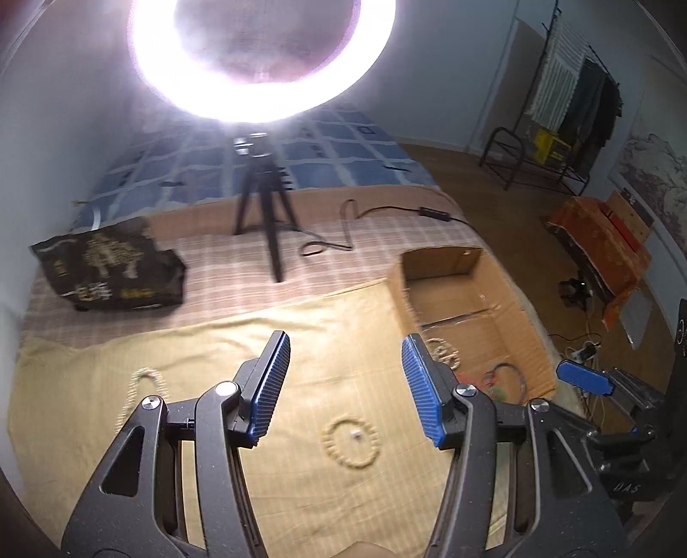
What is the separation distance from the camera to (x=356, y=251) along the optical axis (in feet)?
1.407

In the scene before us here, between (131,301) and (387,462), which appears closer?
(387,462)

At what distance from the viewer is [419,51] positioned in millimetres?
1172

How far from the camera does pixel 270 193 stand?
1.043 ft

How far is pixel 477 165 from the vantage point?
1724mm

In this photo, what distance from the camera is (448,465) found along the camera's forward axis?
226mm

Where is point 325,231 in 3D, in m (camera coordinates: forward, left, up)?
(0.450, 0.032, 0.068)

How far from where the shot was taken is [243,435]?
61 millimetres

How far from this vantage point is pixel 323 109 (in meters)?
1.016

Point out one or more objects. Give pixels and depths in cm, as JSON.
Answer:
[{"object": "blue-and-white checked quilt", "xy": [326, 159], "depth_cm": 67.2}, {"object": "black tripod", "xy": [266, 187], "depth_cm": 31.0}]

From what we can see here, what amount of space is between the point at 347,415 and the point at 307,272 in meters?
0.209

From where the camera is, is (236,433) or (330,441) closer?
(236,433)

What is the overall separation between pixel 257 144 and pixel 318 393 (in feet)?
0.976

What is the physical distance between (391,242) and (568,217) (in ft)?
4.806

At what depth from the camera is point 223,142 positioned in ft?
2.226

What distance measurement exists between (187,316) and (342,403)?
0.227 m

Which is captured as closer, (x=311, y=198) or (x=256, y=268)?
(x=256, y=268)

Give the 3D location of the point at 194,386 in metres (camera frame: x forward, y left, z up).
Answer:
(0.248, 0.172, -0.133)
